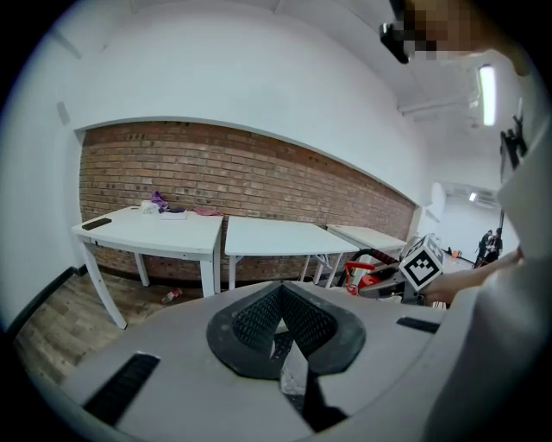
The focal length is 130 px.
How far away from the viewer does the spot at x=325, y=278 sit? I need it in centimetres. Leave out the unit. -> 157.4
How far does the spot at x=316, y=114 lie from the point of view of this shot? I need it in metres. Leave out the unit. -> 0.889
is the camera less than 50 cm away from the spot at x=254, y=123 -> No
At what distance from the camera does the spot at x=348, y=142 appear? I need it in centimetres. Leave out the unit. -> 105.4
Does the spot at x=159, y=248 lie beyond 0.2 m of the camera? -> Yes
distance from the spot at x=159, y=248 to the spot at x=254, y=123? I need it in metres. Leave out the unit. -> 0.905
